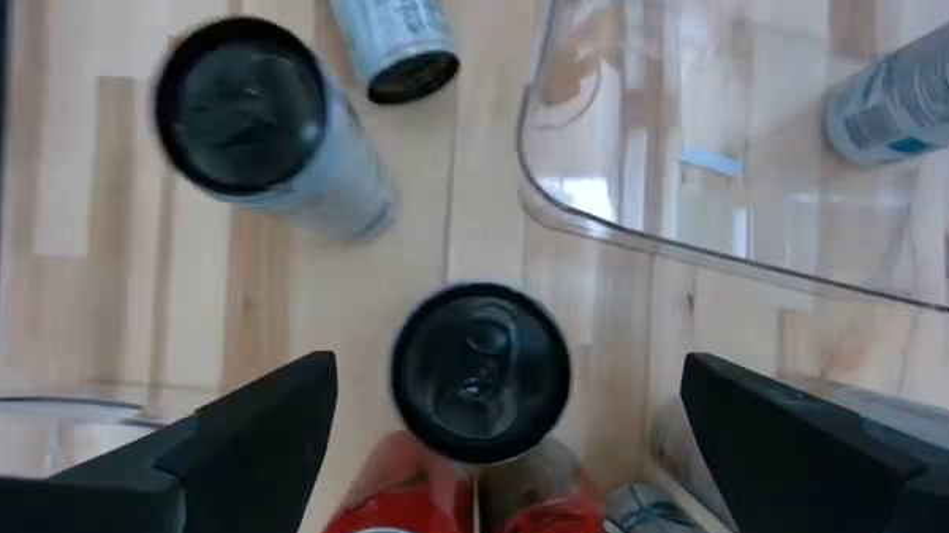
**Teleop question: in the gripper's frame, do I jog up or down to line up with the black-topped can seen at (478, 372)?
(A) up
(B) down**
B

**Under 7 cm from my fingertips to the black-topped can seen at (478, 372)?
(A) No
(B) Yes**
B

